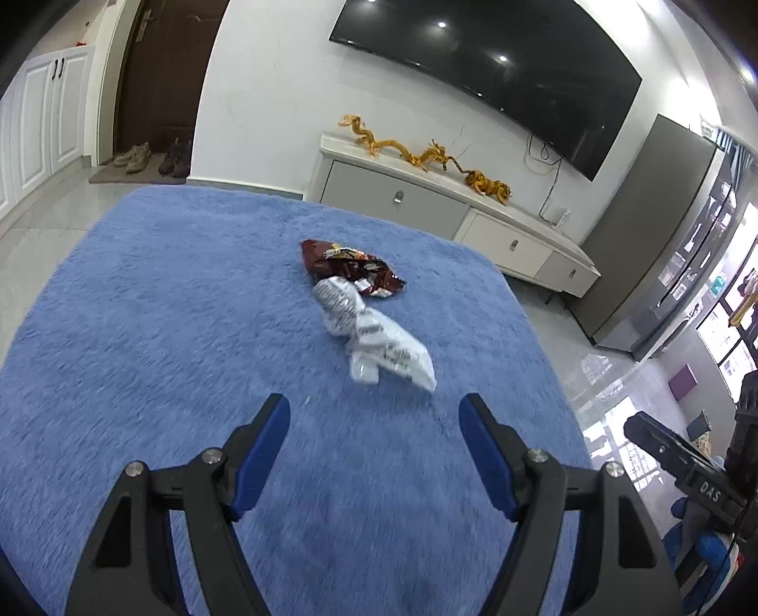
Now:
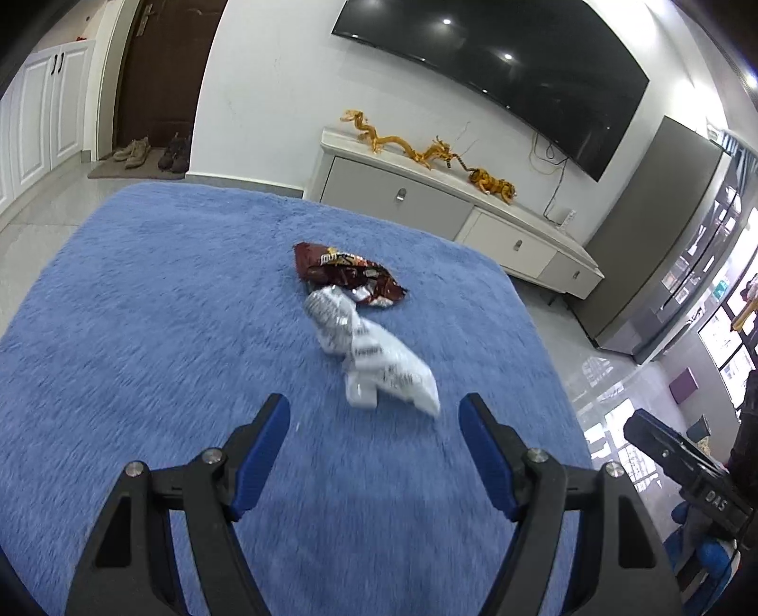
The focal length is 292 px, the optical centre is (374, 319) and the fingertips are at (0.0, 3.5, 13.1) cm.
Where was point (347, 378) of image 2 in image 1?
[351, 359]
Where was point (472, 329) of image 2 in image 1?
[465, 318]
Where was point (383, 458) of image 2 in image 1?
[385, 430]
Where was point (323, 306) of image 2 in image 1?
[330, 292]
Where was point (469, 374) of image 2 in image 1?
[463, 358]
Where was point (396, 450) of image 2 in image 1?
[397, 424]
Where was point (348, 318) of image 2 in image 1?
[353, 301]
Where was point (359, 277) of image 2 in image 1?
[361, 271]
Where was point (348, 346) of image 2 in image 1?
[353, 327]
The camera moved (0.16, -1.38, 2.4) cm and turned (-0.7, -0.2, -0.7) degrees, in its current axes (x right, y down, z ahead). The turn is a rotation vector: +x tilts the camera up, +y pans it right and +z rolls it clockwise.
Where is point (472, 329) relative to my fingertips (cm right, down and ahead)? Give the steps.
Same point in image 1: (465, 318)
Lens distortion: small
Corrected for the turn = (465, 318) rotated by (0.7, 0.2, 0.7) degrees = (466, 316)
Shift in y = 316 - 329 = -13 px
Pixels from centre = 316 - 319 = -3 px
Depth = (focal length · move down - pixels from centre · move ahead) / shift = (292 · (-1.38) - (-3) · 2.4) / (-13) = (-402.96 - (-7.2)) / (-13) = -395.76 / (-13) = 30.4 cm
Right of the camera ≈ 10.6 cm
Down from the camera ≈ 1.1 cm
From the fingertips = (right, down, depth) - fingertips = (10.6, 1.1, 30.4) - (0.0, 3.5, 13.1) = (10.6, -2.4, 17.3) cm
Between the fingers? no
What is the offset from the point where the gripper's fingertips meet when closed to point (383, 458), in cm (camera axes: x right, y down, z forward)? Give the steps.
Same point in image 1: (385, 430)
Lens distortion: too large to triangulate
Depth ≈ 17.6 cm
Right of the camera ≈ 0.6 cm
Down from the camera ≈ 9.2 cm
From the fingertips = (right, down, depth) - fingertips = (0.6, 9.2, 17.6) - (0.0, 3.5, 13.1) = (0.6, 5.7, 4.5) cm
Between the fingers? no
